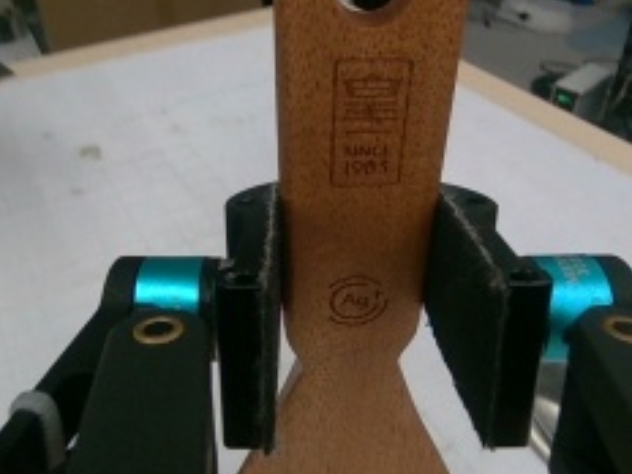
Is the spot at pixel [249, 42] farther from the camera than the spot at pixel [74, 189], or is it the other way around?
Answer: the spot at pixel [249, 42]
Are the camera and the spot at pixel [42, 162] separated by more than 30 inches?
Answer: no
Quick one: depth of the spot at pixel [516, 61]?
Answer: roughly 88.1 inches
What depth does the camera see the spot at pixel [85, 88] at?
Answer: roughly 22.3 inches
